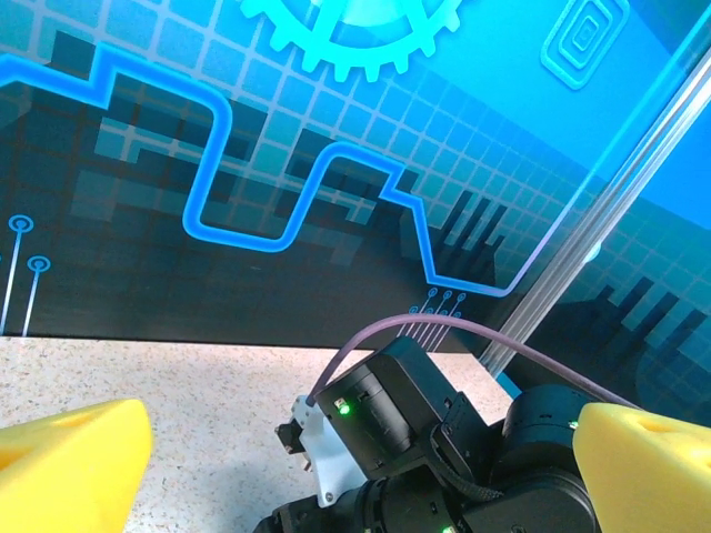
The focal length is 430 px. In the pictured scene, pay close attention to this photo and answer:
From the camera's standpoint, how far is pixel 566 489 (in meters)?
0.18

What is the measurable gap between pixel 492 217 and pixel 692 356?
36.8 cm

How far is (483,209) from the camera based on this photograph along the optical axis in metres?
0.65

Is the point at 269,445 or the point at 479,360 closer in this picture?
the point at 269,445

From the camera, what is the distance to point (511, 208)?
674mm

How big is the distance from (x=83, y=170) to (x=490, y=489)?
0.40 m

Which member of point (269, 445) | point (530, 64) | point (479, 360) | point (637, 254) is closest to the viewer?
point (269, 445)

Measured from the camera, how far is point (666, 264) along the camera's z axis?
69.0cm

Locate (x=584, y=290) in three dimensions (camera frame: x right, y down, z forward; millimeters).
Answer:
(418, 45, 783)

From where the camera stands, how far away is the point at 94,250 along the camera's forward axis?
0.42 m

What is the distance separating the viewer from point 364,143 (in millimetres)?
492

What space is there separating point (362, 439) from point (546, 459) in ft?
0.31

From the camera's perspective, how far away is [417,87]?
0.48m

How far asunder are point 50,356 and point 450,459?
0.40 meters

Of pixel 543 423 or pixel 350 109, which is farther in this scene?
pixel 350 109

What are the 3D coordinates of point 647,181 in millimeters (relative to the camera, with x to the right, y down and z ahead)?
(493, -143, 724)

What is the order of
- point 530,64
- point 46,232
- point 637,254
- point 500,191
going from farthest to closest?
point 637,254, point 500,191, point 530,64, point 46,232

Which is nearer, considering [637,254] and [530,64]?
[530,64]

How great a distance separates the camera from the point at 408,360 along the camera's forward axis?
0.24 meters

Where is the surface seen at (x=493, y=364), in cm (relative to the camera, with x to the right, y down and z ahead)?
(28.1, 20.1, 87.6)

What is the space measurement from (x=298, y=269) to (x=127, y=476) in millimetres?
466

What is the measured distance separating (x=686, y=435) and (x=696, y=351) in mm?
735

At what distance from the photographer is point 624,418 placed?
0.274 ft
